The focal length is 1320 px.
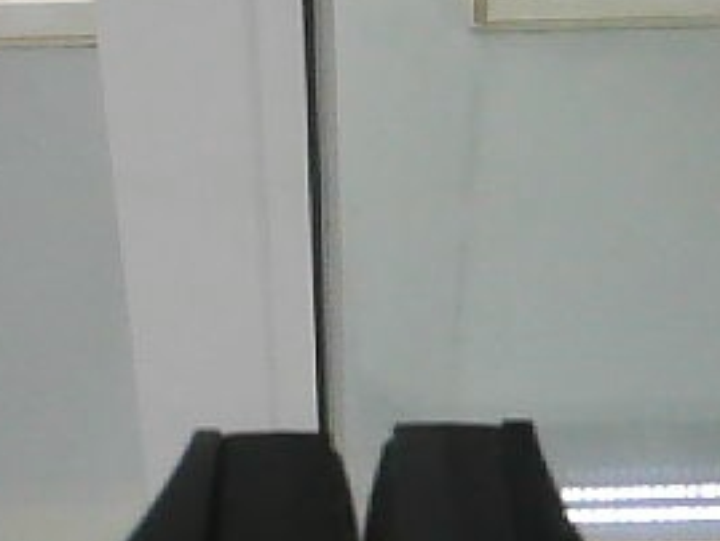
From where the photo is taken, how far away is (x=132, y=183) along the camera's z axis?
544mm

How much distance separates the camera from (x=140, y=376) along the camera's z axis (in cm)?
59.3

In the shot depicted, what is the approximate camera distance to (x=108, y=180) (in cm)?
58.5

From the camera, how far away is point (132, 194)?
54.6 centimetres

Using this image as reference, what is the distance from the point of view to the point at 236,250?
1.834ft

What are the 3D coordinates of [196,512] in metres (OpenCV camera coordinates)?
(-0.013, 0.019, 0.104)

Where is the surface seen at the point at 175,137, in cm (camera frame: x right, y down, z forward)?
(-7.4, -5.3, 53.3)

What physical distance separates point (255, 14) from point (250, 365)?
162mm

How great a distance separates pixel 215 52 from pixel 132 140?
5.2 centimetres

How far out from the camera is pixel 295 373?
0.590 metres

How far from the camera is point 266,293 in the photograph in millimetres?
570

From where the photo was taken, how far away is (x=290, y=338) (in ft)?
1.907

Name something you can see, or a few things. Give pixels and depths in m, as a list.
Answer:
- white upright stile [204,1]: 0.505 m
